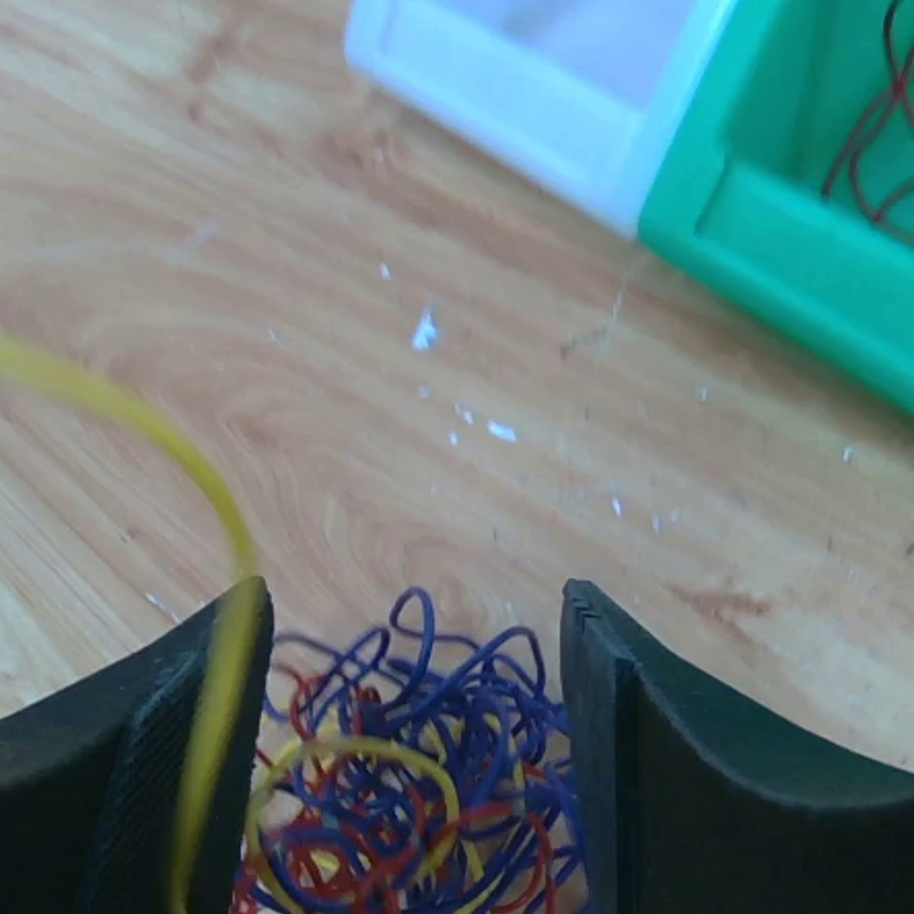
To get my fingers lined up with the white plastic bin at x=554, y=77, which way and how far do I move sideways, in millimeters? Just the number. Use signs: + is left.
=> -33
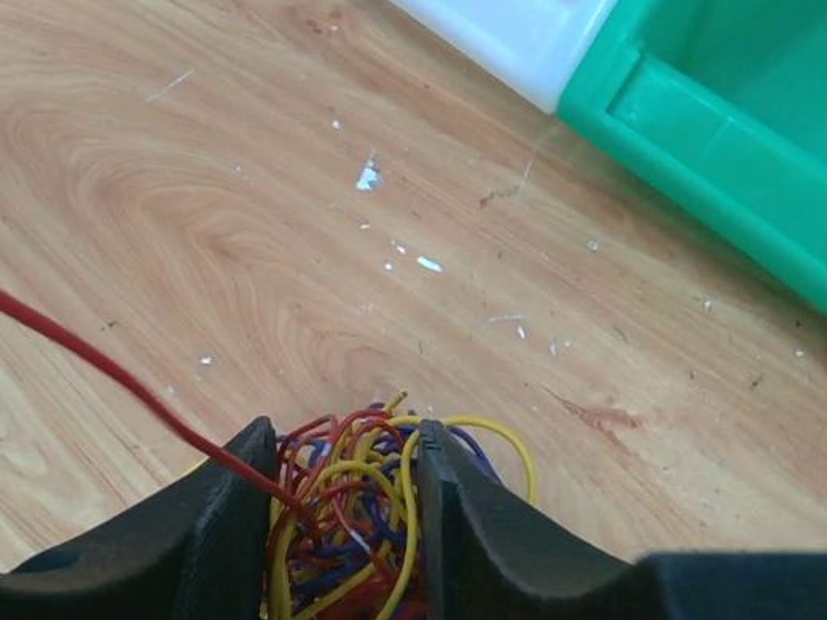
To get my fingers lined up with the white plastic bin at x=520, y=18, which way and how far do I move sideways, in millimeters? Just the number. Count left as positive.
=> -51
